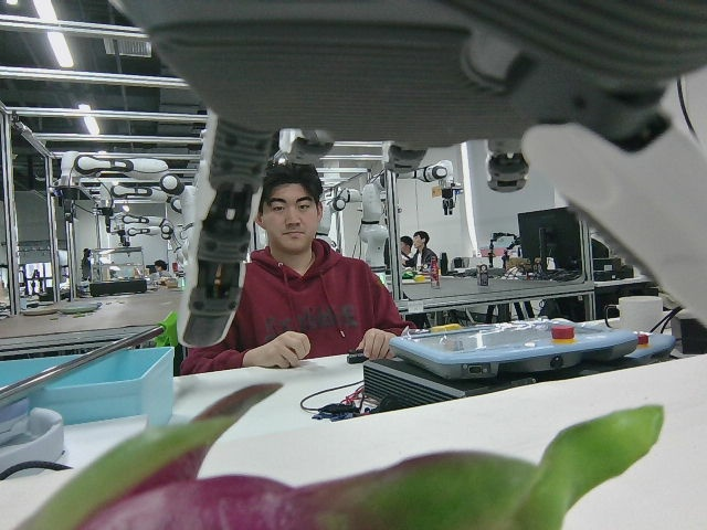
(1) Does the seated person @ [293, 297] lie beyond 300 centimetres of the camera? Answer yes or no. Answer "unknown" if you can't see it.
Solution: no
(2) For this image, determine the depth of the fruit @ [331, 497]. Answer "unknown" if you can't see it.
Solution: approx. 10.1 centimetres
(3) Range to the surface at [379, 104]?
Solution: approx. 9.2 centimetres
